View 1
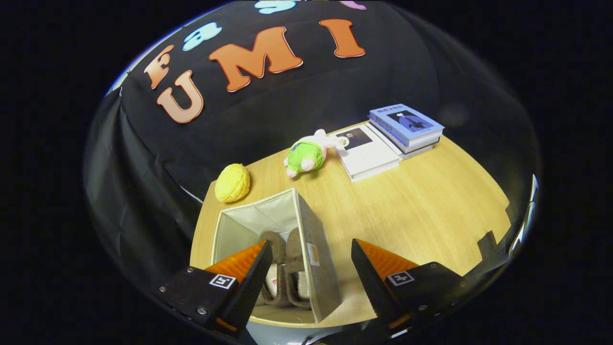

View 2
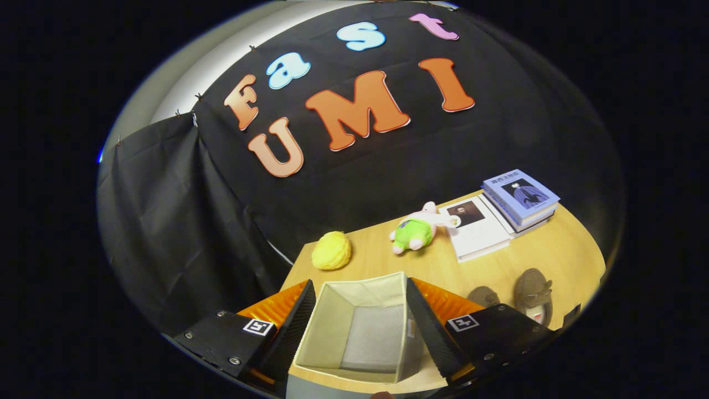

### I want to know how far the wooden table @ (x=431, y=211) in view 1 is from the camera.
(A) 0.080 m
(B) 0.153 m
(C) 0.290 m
C

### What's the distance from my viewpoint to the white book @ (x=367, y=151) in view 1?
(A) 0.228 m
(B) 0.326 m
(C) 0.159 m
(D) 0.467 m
D

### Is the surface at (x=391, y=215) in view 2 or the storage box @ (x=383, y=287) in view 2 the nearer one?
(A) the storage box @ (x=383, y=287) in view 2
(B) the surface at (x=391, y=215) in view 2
A

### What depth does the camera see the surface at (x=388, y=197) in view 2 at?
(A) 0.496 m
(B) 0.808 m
B

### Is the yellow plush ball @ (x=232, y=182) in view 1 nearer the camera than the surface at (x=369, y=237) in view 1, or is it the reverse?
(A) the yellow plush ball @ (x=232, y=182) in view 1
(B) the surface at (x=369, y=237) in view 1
B

